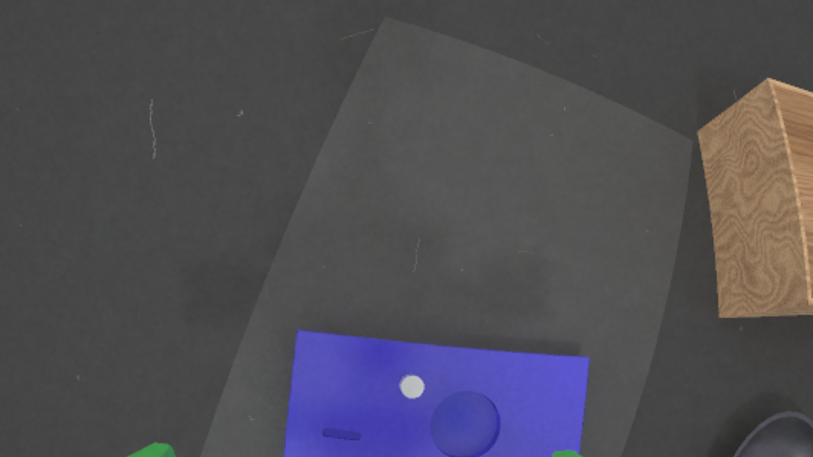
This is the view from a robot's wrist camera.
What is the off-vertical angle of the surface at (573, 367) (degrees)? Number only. 90
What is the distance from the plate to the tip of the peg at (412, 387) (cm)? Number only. 1.3
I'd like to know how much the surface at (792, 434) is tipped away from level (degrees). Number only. 39
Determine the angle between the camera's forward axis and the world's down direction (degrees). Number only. 14
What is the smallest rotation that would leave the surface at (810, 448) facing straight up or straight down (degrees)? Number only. 47
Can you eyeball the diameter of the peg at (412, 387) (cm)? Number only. 1.0
